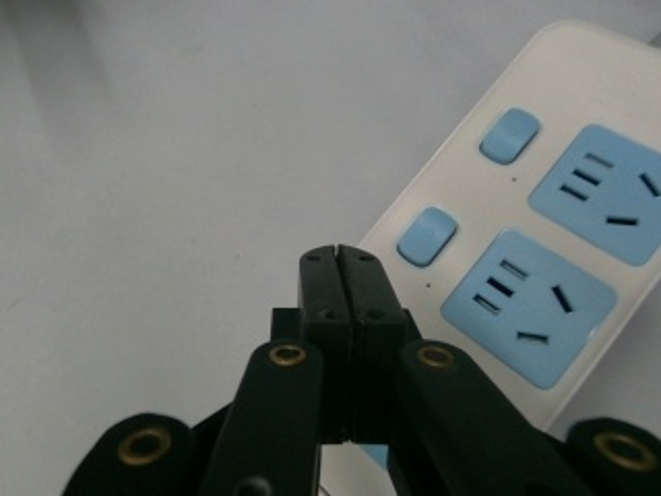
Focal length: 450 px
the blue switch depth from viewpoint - 5 inches
